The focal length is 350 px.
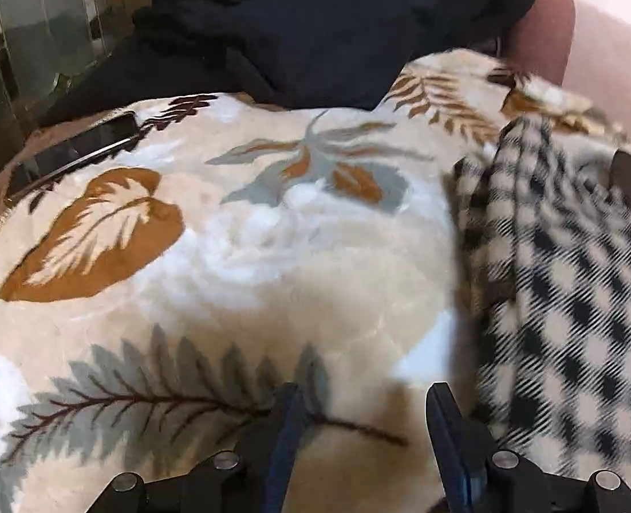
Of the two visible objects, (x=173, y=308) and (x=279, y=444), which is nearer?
(x=279, y=444)

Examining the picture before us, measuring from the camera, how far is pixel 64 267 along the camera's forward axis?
0.196m

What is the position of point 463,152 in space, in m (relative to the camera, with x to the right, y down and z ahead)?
(0.122, -0.092, 0.275)

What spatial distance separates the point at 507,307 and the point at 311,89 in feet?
0.856

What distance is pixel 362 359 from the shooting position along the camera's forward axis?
0.479 ft

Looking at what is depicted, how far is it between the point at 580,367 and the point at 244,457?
0.137 m

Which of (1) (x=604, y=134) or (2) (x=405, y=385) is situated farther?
(1) (x=604, y=134)

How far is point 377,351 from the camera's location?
0.482 ft

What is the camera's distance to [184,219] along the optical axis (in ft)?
0.711

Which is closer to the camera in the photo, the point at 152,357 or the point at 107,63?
the point at 152,357

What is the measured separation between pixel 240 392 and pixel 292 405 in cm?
5.8

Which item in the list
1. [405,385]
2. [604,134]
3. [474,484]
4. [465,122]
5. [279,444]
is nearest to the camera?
[474,484]

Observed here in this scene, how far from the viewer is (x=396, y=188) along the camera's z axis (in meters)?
0.216

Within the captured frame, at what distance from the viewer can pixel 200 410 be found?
13.7 cm

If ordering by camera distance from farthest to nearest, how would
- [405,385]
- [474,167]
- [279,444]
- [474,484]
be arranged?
1. [474,167]
2. [405,385]
3. [279,444]
4. [474,484]

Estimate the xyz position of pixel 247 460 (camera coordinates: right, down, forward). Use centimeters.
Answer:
(-1.7, 4.7, 7.2)

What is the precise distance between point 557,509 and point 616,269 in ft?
0.531

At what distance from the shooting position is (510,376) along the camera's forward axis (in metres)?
0.116

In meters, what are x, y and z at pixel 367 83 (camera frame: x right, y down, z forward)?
(0.046, -0.172, 0.318)

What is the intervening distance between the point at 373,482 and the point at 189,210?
19.0 cm

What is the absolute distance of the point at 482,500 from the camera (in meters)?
0.052

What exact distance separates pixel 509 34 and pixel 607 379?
53.8 cm

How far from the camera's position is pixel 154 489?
6.3cm
